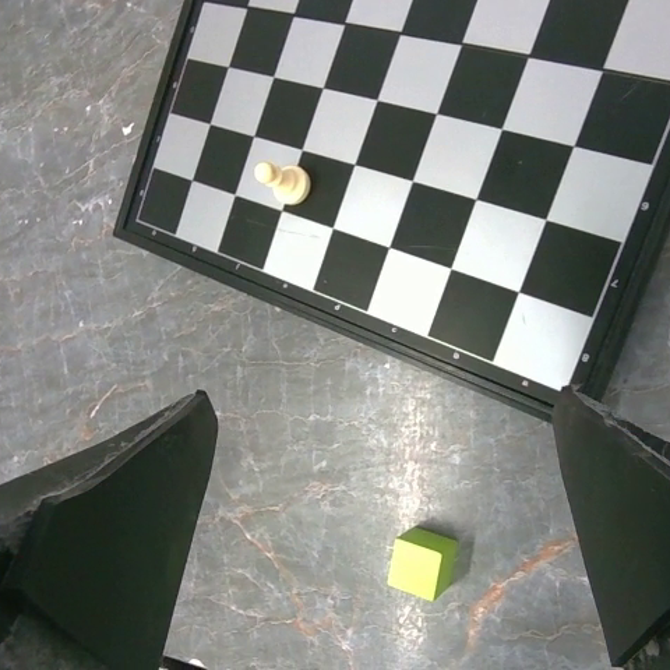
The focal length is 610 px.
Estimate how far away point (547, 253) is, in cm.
27.7
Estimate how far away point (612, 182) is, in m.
0.267
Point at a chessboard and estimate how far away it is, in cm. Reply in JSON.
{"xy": [489, 124], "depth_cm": 29.1}
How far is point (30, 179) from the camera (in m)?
0.462
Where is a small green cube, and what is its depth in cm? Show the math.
Location: (423, 550)
Endpoints: (392, 553), (453, 573)
Apparent size = sqrt((453 - 392)**2 + (573 - 553)**2) = 64 px
Physical size ~ 3.1 cm
Depth = focal length * physical size / apparent size = 610 * 3.1 / 64 = 29.5 cm
